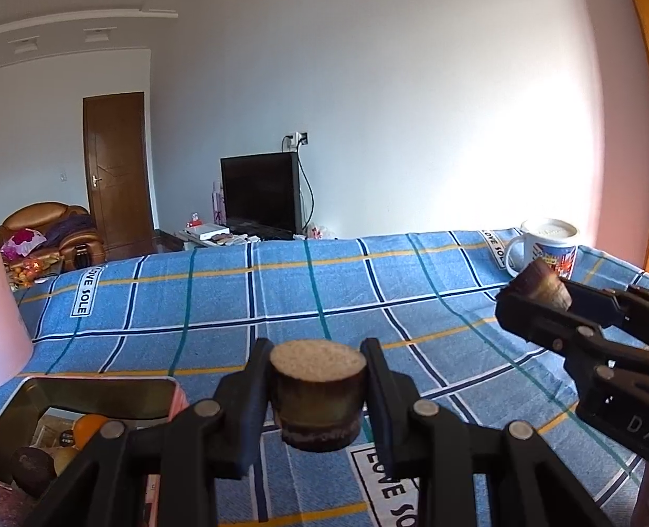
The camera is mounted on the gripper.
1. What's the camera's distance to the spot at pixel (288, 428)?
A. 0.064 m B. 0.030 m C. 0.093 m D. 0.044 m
C
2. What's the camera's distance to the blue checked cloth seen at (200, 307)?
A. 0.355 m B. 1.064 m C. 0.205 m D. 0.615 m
A
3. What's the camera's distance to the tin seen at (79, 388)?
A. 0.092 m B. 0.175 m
B
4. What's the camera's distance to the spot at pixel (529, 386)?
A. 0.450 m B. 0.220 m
B
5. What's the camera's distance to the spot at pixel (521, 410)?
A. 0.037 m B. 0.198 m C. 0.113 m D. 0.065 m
B
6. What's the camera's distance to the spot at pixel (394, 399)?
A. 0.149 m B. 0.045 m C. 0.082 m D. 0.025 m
C
